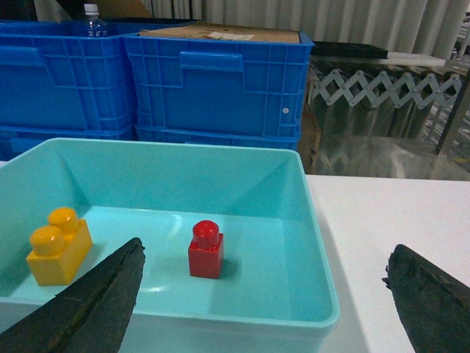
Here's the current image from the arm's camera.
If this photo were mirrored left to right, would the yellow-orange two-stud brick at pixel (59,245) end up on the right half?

yes

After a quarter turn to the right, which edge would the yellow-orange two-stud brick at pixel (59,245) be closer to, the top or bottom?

top

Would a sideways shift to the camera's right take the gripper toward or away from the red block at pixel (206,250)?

away from

